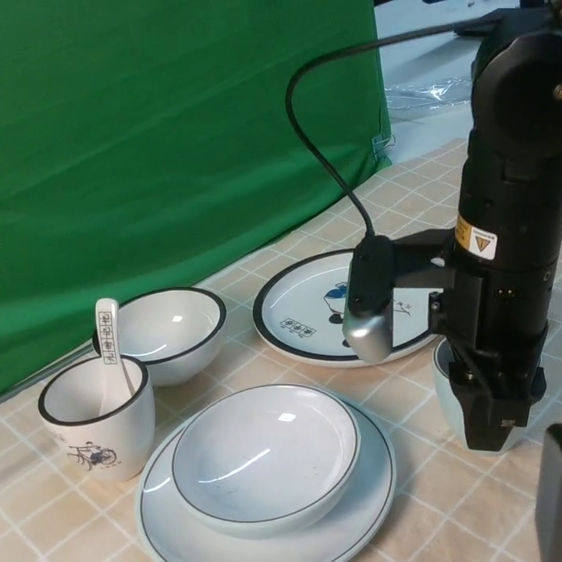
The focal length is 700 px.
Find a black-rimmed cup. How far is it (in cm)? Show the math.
Position in the image: (104, 439)
Endpoints: (95, 357), (98, 478)
Size in the image = √((98 − 95)² + (478 − 357)²) = 121 px
Actual size ≈ 8.8 cm
Depth = focal length × actual size / size in the image = 700 × 8.8 / 121 = 50.9 cm
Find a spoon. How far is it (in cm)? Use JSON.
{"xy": [118, 395], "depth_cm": 53.2}
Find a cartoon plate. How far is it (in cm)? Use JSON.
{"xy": [298, 313], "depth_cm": 67.7}
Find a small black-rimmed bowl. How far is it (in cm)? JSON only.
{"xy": [173, 318], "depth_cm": 63.8}
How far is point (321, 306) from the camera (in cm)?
68.4
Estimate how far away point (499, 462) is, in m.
0.501
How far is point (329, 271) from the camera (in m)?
0.731
